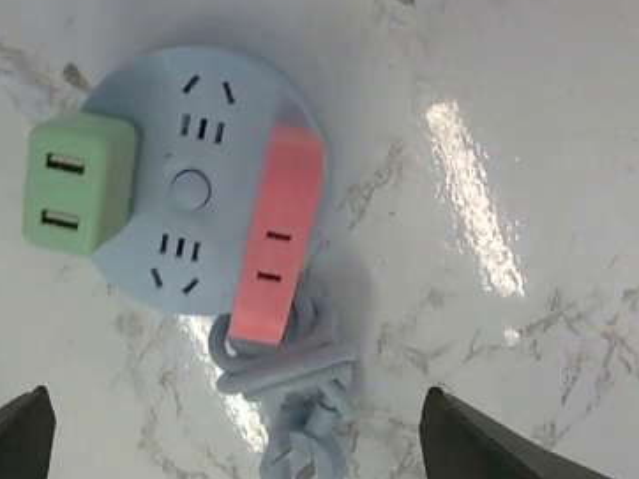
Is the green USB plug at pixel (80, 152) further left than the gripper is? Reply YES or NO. YES
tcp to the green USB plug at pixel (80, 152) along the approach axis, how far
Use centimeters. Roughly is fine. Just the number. 9
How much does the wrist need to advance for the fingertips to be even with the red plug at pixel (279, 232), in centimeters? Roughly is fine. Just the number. 7
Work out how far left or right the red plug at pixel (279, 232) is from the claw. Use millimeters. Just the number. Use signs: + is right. 13
